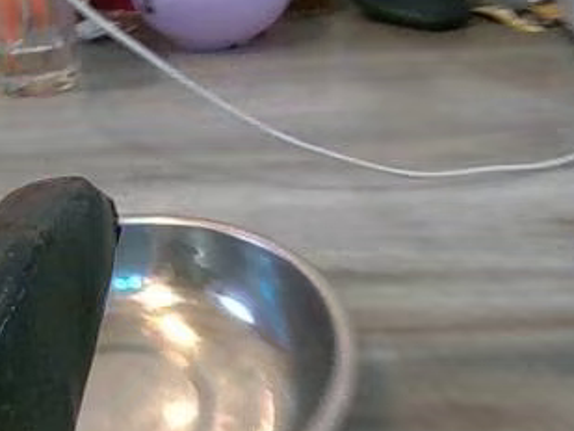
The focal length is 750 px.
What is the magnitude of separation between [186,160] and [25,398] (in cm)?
33.8

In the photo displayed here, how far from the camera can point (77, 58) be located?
0.52 m

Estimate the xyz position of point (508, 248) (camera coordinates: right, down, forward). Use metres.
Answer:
(0.092, 0.013, 0.317)

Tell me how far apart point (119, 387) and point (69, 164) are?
193 millimetres

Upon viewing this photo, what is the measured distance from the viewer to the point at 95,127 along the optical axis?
0.46 m

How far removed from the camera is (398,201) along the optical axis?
0.36 metres

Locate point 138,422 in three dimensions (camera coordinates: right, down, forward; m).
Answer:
(-0.045, 0.063, 0.232)

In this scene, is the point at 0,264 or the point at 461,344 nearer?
the point at 0,264

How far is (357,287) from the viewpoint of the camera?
29.3 cm

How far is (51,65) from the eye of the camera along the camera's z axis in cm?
50.6

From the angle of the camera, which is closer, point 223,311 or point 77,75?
point 223,311

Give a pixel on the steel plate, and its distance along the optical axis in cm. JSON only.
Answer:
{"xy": [169, 392], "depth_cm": 24.1}

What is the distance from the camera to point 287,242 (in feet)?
1.07

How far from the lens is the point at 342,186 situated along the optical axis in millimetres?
372

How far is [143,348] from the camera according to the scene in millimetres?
255

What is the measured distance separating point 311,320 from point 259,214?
0.12m

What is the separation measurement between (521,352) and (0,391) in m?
0.22

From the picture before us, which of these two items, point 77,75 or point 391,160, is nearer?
point 391,160
